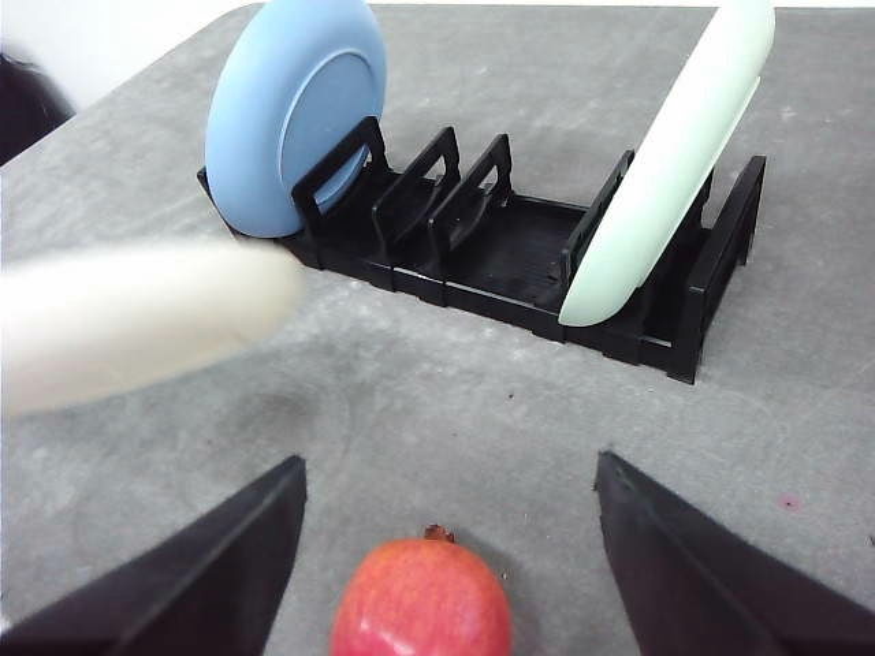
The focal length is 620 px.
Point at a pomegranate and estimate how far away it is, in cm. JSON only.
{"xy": [421, 600], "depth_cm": 24.4}
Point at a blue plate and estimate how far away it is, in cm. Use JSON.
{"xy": [294, 118], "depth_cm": 41.6}
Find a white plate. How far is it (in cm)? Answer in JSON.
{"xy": [137, 321], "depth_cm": 29.0}
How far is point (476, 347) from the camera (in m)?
0.41
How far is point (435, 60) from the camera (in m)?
0.70
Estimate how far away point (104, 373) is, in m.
0.29
